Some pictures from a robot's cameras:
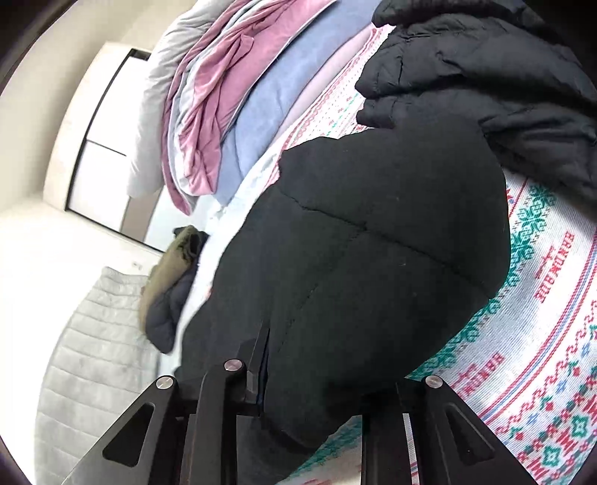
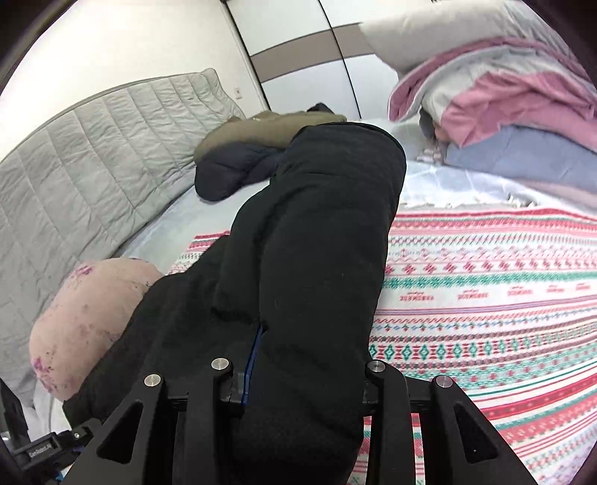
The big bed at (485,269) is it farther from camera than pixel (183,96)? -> No.
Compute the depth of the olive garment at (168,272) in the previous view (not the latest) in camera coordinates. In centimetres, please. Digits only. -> 77.5
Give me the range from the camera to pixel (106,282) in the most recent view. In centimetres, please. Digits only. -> 28.7
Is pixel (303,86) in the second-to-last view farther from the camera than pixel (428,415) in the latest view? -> Yes.
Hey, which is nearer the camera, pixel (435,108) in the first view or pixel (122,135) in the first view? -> pixel (435,108) in the first view
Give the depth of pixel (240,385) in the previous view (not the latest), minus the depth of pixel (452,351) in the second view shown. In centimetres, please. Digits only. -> -9.9
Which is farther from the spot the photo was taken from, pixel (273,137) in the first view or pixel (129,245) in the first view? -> pixel (129,245) in the first view
